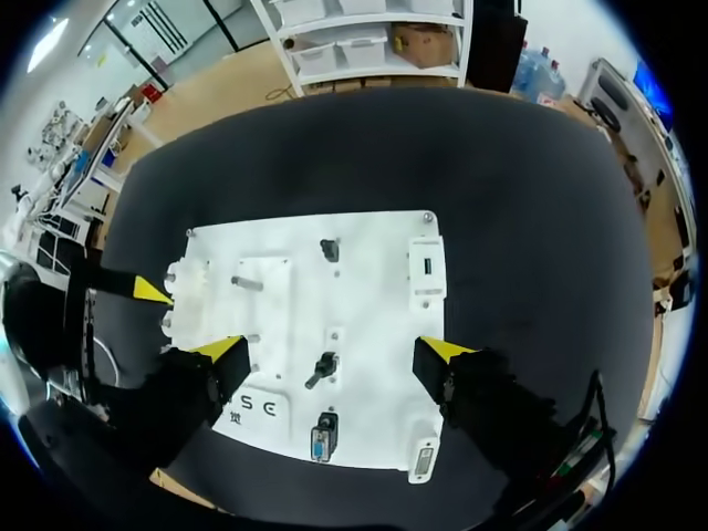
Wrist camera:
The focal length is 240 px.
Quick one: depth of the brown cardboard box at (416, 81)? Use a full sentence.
The estimated depth of the brown cardboard box at (416, 81) from the camera is 113.1 centimeters.
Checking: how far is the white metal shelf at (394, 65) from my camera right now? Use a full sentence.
The white metal shelf at (394, 65) lies at roughly 103.2 centimeters from the camera.
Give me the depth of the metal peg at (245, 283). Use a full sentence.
In camera coordinates, the metal peg at (245, 283) has a depth of 18.6 centimeters.
